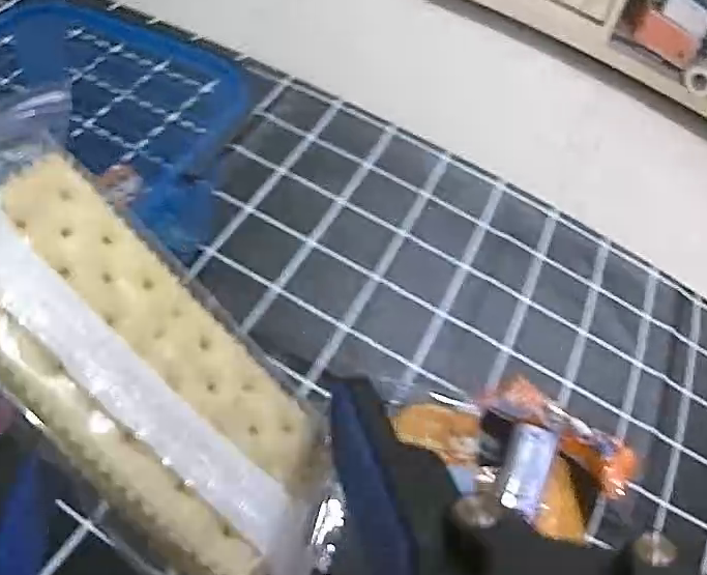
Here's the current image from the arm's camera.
Point x=213, y=228 has a depth from the camera of 42.3 cm.
The Euclidean distance from point x=509, y=461 to point x=414, y=521 measures 29.2 cm.
The 3D distance between point x=699, y=198 and point x=213, y=228 comes to 128.3 cm.
Point x=464, y=69 appears at a camera distance of 137.4 cm.
The z-distance from the camera to point x=414, y=521 is 8.2 cm.
